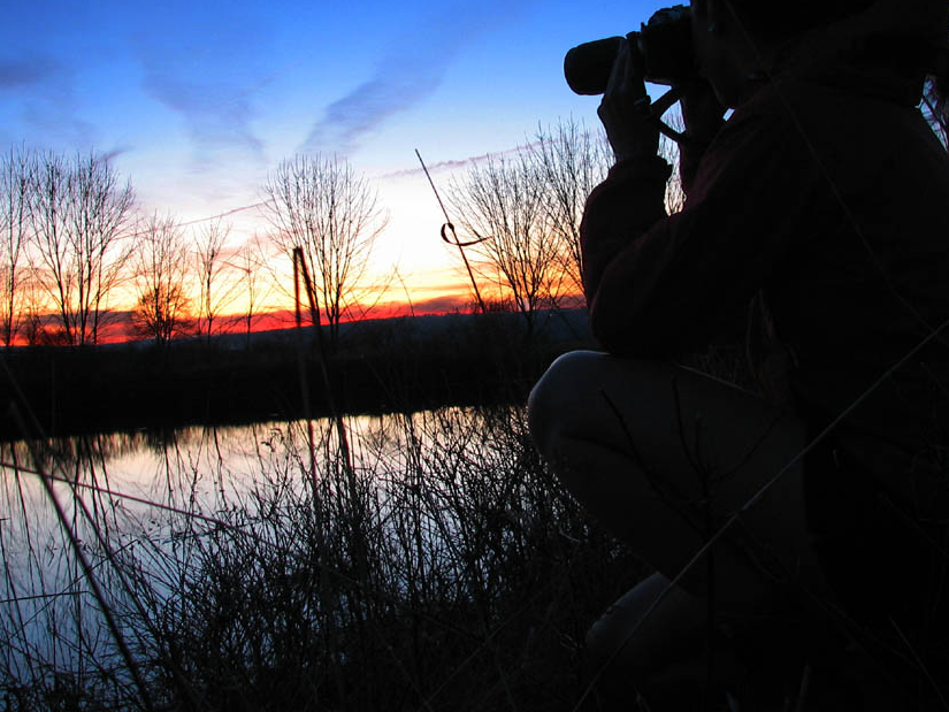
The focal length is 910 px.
### Camera-to-camera seen at column 647, row 43 range, in cm?
Approx. 109 centimetres.

### What's the distance to the surface at column 651, row 281 from the camera position, in cm?
Approx. 87 centimetres.

### Estimate how far from the lens the surface at column 900, row 368 is. (in cm)
Approx. 80 centimetres.

### How far is the surface at column 664, row 249 from me, looking through this camera, in cm?
Approx. 86 centimetres.

